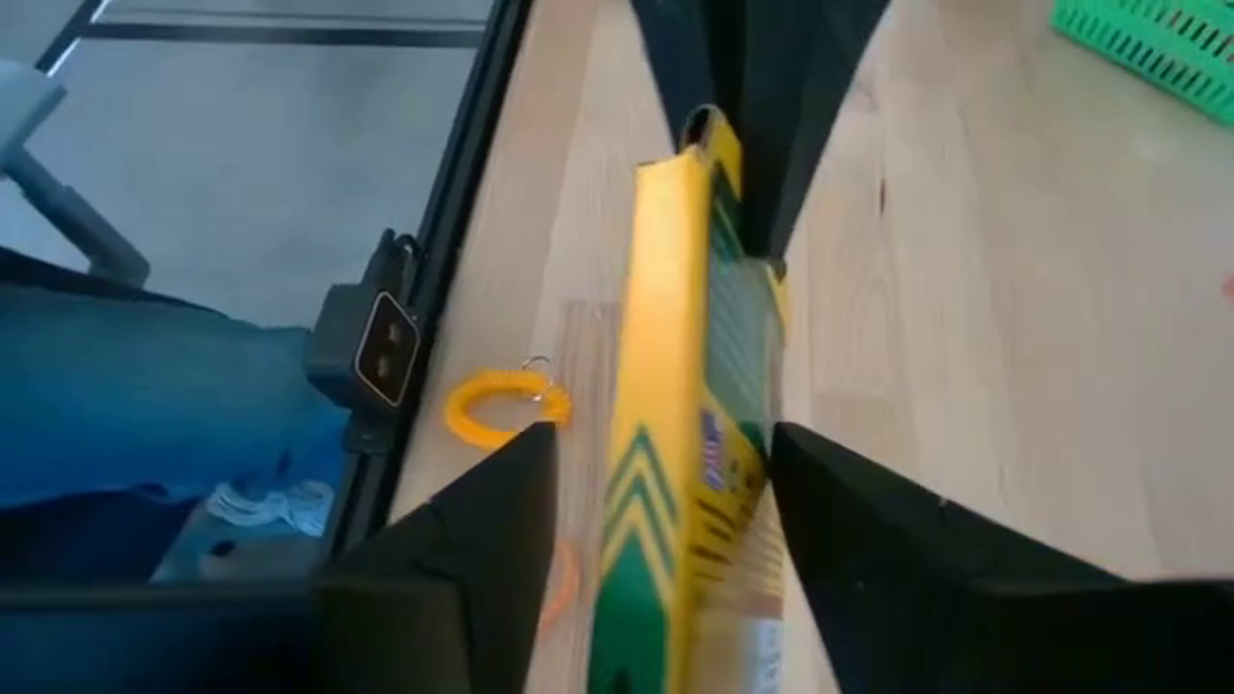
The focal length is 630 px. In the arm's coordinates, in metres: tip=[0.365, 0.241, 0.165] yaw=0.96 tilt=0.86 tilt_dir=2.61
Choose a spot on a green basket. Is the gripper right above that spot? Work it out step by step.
Green basket: at (1167, 37)
Going straight down, the gripper lands at: (675, 450)
Gap right in the picture ~ 0.289 m
Gap up in the picture ~ 0.289 m
Picture right, in the arm's axes = (cos(yaw), sin(yaw)) = (cos(0.96), sin(0.96)) = (0.574, 0.819)
Picture up, in the arm's axes = (-sin(yaw), cos(yaw)) = (-0.819, 0.574)
Move = gap right * picture right + gap up * picture up = 0.289 * (0.574, 0.819) + 0.289 * (-0.819, 0.574) = (-0.071, 0.403) m
Target = tip + move = (0.365, 0.241) + (-0.071, 0.403) = (0.294, 0.644) m
Distance to move = sqrt((-0.071)**2 + 0.403**2) = 0.409 m
Lined up (within 0.02 m)? 0.409 >= 0.02, so no
